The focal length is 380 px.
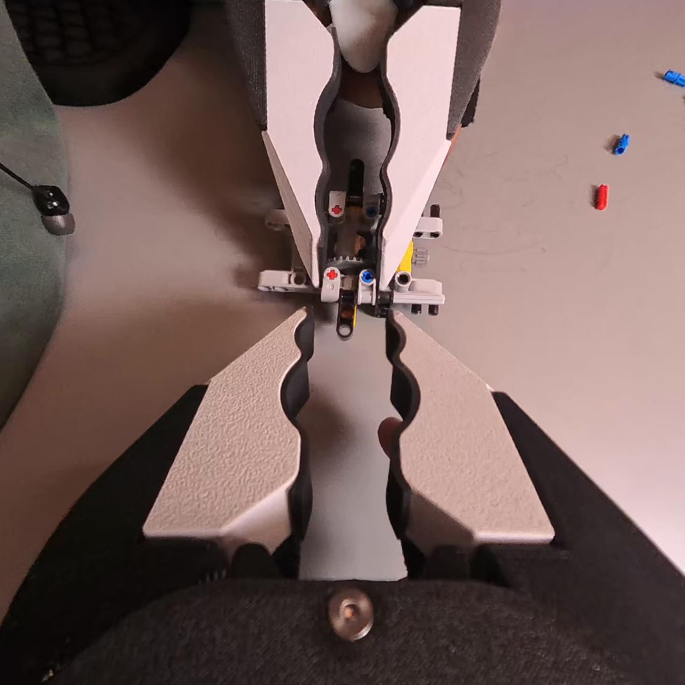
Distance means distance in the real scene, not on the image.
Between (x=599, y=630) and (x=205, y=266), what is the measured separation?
0.203 m

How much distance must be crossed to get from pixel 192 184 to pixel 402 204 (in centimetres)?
13.6

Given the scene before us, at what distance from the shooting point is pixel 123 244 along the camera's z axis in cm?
20.9

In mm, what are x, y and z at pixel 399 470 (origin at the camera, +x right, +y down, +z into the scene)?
(11, 25, 73)

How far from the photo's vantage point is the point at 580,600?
53 millimetres

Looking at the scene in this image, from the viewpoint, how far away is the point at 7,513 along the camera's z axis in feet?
0.528

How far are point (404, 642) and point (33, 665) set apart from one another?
0.153 feet

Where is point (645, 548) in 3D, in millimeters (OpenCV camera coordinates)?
(49, 33, 59)

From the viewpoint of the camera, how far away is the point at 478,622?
0.048 m

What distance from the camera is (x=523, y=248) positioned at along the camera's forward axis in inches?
8.03

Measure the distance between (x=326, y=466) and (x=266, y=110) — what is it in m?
0.144

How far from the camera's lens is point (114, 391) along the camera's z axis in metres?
0.179

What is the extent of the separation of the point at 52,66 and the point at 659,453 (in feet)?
1.264

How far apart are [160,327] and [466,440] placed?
16.4 cm

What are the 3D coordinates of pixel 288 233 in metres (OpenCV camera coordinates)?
(-0.030, -0.060, 0.210)

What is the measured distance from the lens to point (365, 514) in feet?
0.518

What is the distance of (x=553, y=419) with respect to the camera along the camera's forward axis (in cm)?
17.0

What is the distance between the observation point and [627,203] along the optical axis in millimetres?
213
